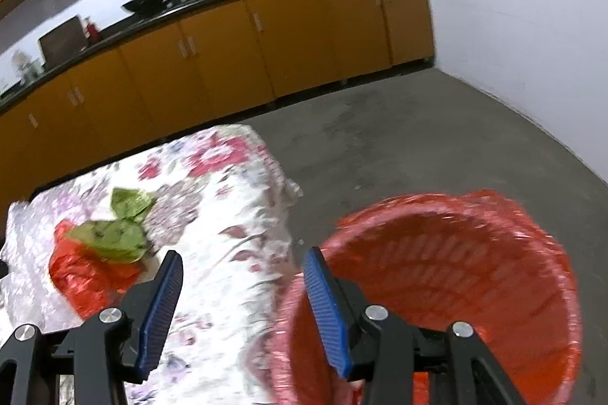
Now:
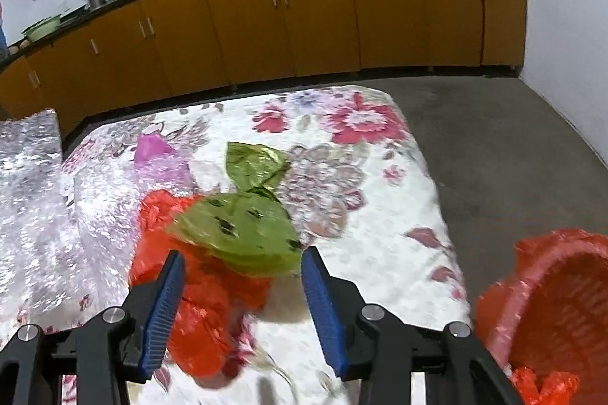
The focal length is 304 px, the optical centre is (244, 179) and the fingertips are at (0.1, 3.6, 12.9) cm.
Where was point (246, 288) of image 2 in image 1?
[114, 279]
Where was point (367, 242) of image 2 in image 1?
[193, 243]
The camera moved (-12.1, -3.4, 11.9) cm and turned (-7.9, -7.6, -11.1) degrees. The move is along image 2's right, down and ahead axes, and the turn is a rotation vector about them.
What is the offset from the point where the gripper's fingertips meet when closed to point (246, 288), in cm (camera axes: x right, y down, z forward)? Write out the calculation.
In image 1: (114, 279)
Lens distortion: too large to triangulate
Depth ≈ 20.0 cm
Right of the camera ≈ 0.1 cm
Down from the camera ≈ 7.5 cm
Offset = (right, down, depth) - fingertips = (0.1, 7.5, 20.0) - (0.1, 3.6, 12.9) = (0.0, 3.9, 7.1) cm
Between the fingers? no
